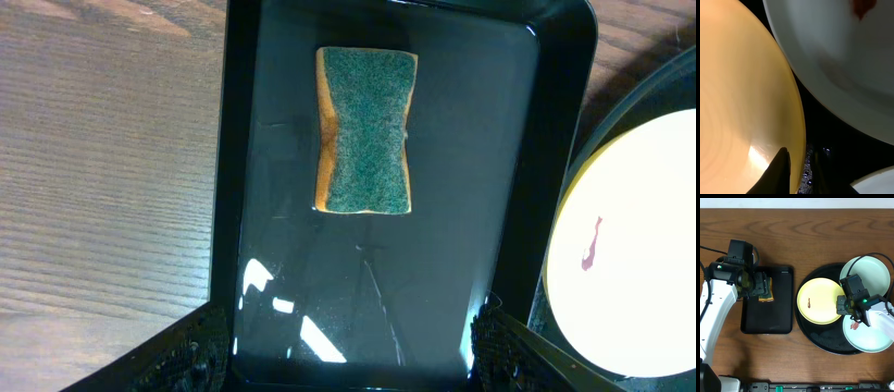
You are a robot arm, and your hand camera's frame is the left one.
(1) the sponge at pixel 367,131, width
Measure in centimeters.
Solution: 4.9
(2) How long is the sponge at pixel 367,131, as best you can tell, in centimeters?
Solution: 8.8
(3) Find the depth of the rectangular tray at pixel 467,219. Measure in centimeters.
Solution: 23.6
